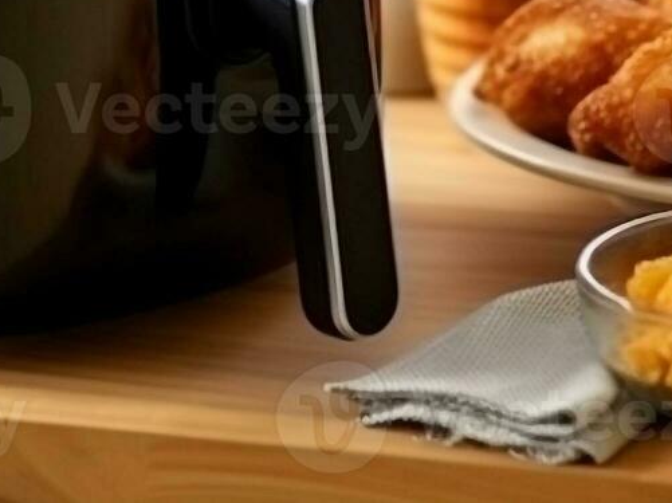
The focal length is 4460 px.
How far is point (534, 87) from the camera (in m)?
1.57
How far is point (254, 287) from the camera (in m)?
1.52
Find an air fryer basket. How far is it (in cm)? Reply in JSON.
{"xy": [27, 48], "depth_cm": 142.7}
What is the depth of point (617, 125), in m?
1.52
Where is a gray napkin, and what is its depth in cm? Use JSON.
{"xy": [507, 384], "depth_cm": 140.2}
